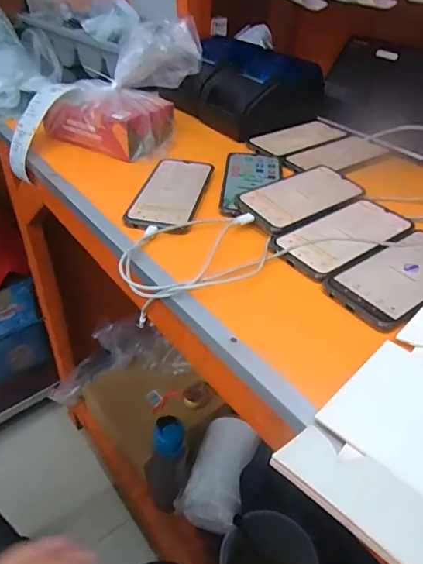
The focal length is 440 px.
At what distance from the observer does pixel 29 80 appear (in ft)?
2.949

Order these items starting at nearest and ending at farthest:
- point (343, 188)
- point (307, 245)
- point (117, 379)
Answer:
point (307, 245) → point (343, 188) → point (117, 379)

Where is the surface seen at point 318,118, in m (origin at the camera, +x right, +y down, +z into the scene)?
(0.187, -0.289, 0.782)

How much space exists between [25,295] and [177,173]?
915 millimetres

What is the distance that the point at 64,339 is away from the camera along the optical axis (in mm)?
1092

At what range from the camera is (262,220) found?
1.659ft

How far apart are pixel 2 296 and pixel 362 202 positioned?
3.629 feet

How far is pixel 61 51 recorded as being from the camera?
3.180ft

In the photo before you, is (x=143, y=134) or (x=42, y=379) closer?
(x=143, y=134)

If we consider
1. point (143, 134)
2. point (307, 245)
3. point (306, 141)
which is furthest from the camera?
point (306, 141)

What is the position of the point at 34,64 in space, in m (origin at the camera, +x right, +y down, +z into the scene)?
(-0.369, -0.453, 0.913)

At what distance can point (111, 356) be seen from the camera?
1131 mm

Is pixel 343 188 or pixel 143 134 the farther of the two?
pixel 143 134

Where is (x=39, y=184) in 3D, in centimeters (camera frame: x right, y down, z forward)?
(-23.9, -13.6, 61.3)

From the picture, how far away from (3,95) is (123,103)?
335 millimetres

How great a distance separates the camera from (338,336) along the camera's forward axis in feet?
1.283

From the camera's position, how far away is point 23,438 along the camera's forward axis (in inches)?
46.83

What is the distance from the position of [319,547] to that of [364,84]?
825 millimetres

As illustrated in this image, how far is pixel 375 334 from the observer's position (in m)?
0.390

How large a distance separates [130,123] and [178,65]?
134 millimetres

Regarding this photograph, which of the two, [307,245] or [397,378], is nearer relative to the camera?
[397,378]

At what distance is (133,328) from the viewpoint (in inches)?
43.87

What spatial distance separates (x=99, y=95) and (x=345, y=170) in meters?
0.364
